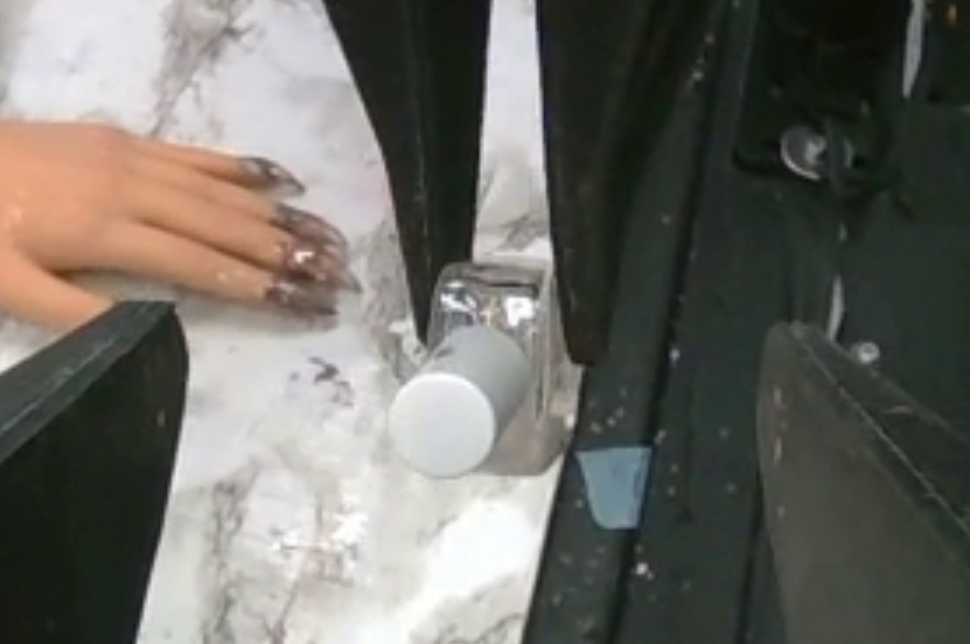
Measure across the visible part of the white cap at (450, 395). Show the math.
Real size ≈ 1.4 cm
Opposite edges: (416, 372), (501, 429)
Size in pixels = √((501 − 416)² + (429 − 372)²) = 102 px
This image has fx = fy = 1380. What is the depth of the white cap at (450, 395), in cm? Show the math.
Distance from the camera = focal length × real size ÷ size in pixels = 1380 × 1.4 ÷ 102 = 18.9 cm
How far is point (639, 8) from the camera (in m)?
0.202
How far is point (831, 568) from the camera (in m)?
0.113
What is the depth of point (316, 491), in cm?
49.1
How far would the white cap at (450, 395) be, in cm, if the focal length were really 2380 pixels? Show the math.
Distance from the camera = focal length × real size ÷ size in pixels = 2380 × 1.4 ÷ 102 = 32.7 cm
